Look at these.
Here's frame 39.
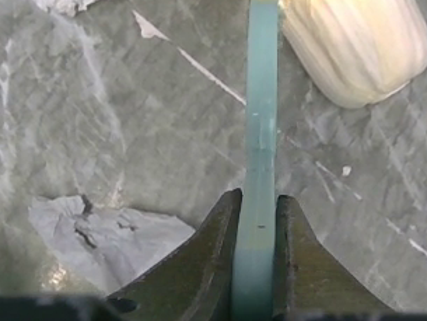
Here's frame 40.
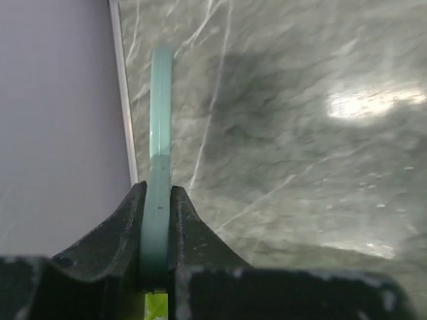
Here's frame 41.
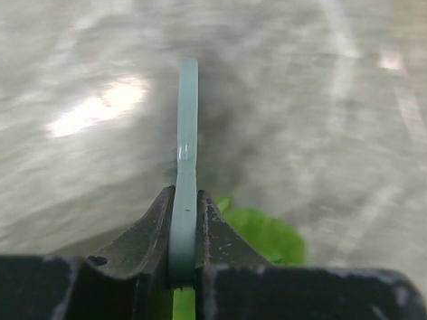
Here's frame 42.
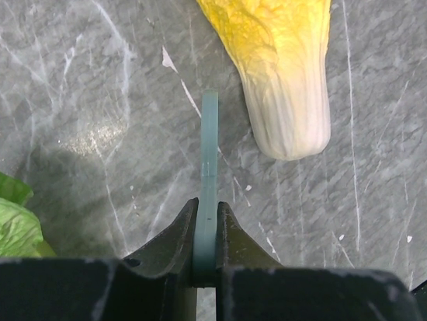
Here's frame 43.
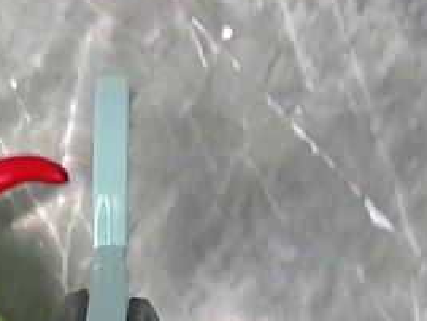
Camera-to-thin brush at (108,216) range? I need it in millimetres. 163
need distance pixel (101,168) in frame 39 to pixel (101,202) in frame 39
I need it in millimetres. 21
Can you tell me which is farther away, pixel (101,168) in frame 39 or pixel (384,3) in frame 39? pixel (101,168) in frame 39
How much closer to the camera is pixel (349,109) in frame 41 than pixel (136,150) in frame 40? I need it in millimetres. 80
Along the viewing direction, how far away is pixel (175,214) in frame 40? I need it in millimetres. 106
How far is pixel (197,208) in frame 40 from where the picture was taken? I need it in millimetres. 353
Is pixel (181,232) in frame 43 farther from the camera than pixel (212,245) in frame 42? Yes
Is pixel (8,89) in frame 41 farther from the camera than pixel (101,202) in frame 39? No
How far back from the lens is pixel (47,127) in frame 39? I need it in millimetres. 354
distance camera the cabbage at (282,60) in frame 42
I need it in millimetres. 262
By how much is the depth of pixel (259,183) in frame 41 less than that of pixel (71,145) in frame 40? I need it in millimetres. 60
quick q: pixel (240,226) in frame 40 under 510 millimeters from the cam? Yes
